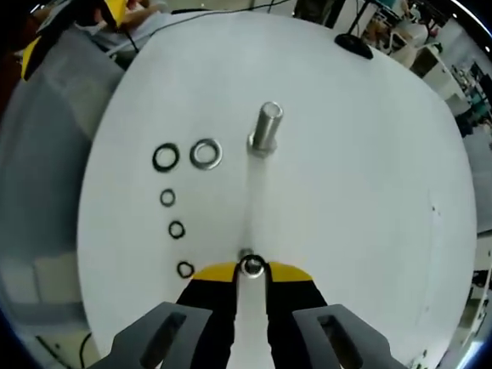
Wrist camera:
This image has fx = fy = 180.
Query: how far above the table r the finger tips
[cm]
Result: Approximately 4.2 centimetres
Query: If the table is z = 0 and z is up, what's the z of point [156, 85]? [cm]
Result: Approximately 0.0 centimetres
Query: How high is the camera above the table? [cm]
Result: Approximately 17.8 centimetres
